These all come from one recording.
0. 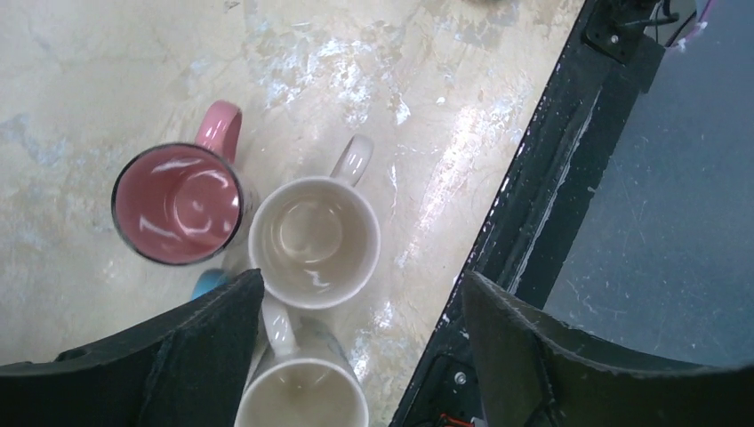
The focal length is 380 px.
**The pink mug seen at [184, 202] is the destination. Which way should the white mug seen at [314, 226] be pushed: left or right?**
Left.

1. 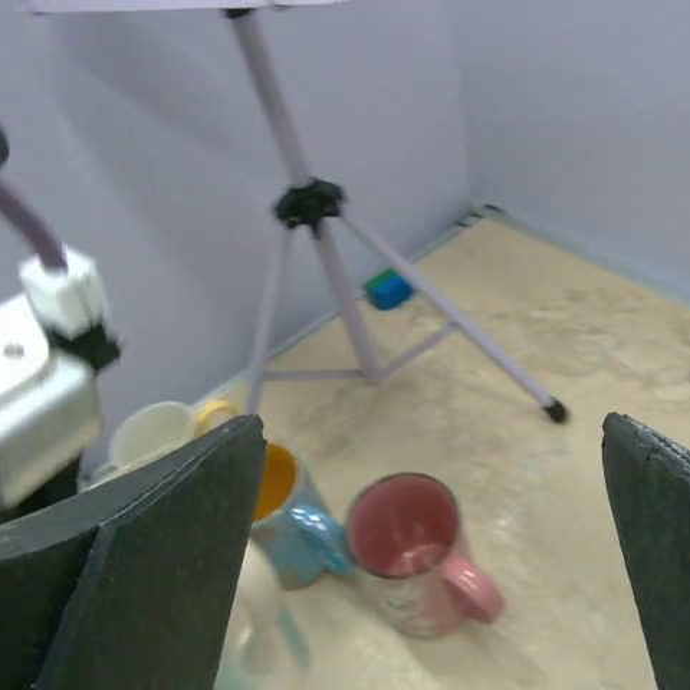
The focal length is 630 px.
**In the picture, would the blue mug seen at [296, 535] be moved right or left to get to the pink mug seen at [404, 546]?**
Right.

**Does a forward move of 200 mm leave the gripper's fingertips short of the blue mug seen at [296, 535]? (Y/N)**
N.

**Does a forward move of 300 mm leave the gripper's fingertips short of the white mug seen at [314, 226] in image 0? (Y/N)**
N.

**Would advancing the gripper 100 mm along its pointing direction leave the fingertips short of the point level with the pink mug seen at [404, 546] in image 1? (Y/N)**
Y.

